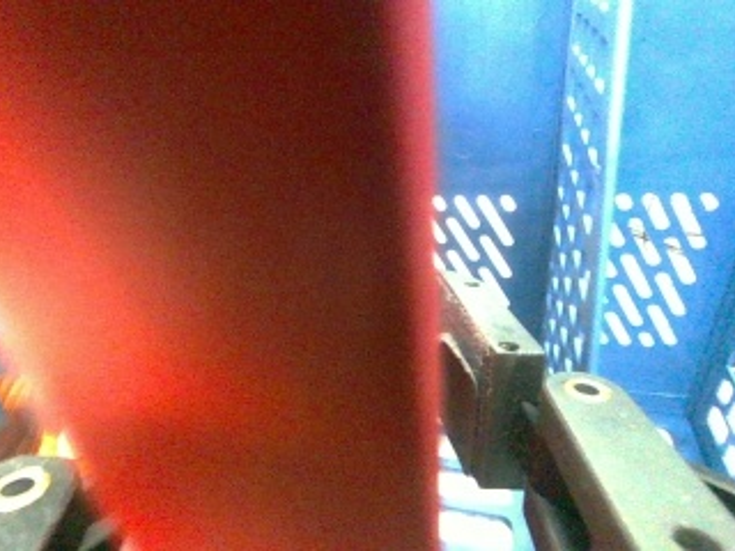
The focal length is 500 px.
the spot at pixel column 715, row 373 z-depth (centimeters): 26.1
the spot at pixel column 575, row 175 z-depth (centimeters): 18.0
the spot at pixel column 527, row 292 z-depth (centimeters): 27.0
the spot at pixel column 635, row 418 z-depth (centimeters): 6.6
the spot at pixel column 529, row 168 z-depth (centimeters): 23.4
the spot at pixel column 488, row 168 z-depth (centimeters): 23.9
